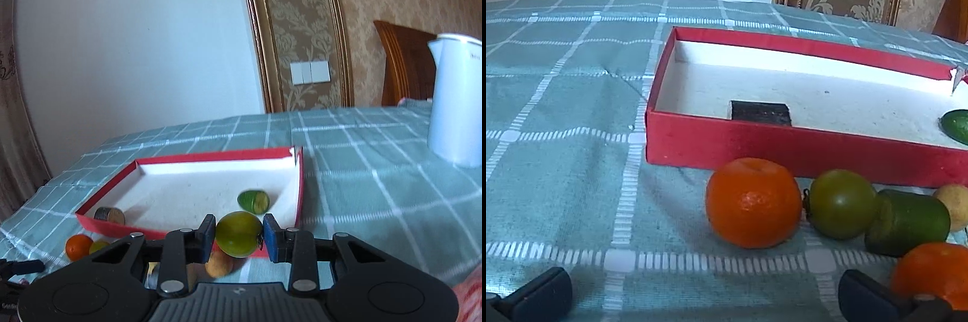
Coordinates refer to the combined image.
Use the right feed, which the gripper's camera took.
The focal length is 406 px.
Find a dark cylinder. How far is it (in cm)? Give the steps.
Pixel: (760, 114)
Edges: (730, 110), (790, 115)
Size in pixels = √((790 − 730)² + (115 − 110)²) = 60 px
Actual size ≈ 3.4 cm
Depth = focal length × actual size / size in pixels = 406 × 3.4 / 60 = 23.0 cm
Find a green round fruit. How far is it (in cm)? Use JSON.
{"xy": [843, 203], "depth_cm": 18.1}
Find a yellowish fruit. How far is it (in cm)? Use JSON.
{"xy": [955, 206], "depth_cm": 19.2}
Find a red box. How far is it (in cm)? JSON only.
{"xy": [848, 155], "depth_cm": 22.3}
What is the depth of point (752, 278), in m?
0.171
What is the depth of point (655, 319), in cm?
14.8
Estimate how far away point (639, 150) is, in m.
0.248
